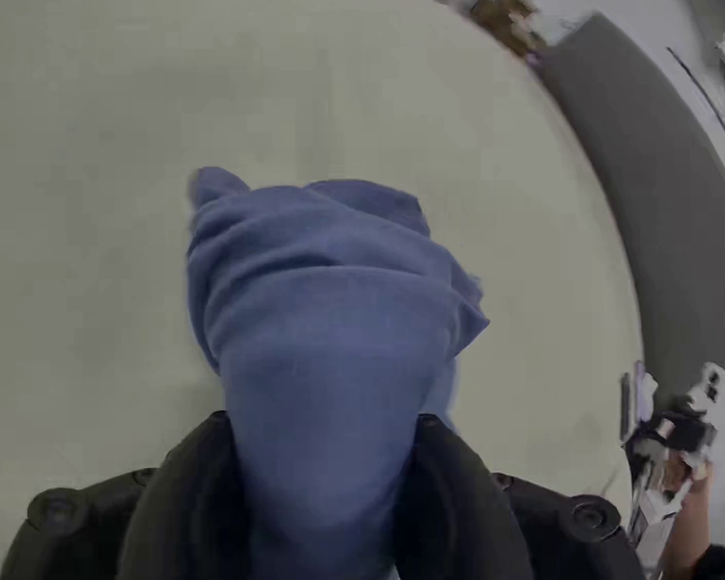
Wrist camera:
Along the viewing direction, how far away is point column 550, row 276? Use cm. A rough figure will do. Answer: 36 cm
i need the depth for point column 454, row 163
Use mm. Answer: 322 mm
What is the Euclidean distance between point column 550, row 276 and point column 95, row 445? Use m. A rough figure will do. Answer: 0.51 m
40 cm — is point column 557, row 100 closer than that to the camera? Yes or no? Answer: No
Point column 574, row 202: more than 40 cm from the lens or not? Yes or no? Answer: Yes
